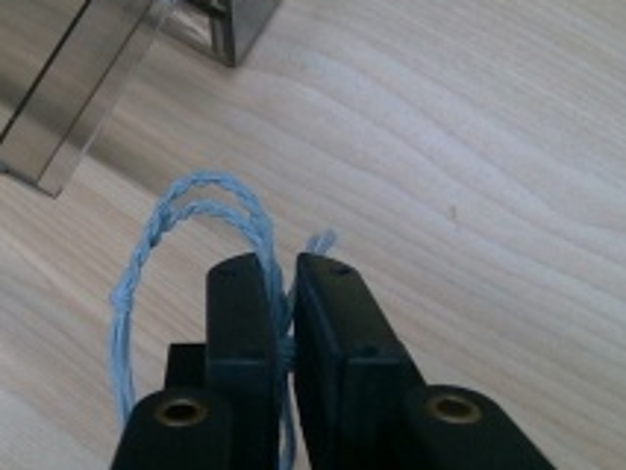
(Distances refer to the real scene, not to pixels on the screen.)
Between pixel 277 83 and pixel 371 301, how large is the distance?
0.534 feet

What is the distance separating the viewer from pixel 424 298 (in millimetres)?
231

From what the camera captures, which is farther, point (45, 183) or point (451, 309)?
point (451, 309)

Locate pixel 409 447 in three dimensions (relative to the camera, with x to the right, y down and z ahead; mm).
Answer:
(10, 23, 70)

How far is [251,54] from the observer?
24.0 centimetres

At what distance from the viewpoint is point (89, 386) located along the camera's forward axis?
0.214 meters

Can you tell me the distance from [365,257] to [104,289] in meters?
0.094

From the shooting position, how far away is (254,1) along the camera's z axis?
21.2cm

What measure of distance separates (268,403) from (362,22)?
197 mm

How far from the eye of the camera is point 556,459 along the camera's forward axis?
0.741ft

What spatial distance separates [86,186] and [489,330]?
5.98 inches

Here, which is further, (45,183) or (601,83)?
(601,83)

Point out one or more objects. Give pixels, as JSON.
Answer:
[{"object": "cord", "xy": [139, 262]}]

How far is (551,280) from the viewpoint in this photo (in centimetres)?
23.6

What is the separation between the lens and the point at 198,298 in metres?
0.223

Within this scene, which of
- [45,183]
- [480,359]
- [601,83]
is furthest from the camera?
[601,83]

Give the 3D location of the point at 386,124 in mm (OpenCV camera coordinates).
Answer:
(26, -40, 240)

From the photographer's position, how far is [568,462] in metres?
0.226
